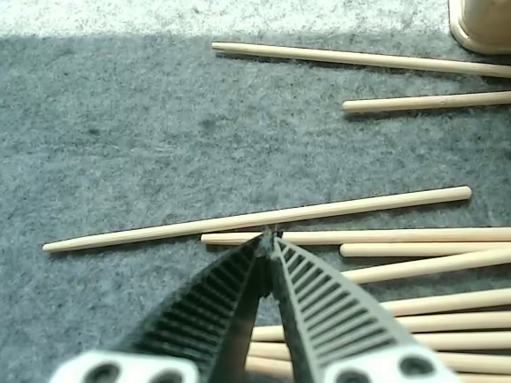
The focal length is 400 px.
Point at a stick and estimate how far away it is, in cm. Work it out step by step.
Pixel: (257, 219)
Opposite edges: (42, 247), (471, 191)
Size in pixels = sqrt((471 - 42)^2 + (247 - 191)^2) = 433 px
Physical size ≈ 19.3 cm
Depth = focal length * physical size / size in pixels = 400 * 19.3 / 433 = 17.8 cm
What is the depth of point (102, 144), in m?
0.208
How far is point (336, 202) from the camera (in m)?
0.175
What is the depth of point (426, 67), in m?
0.196
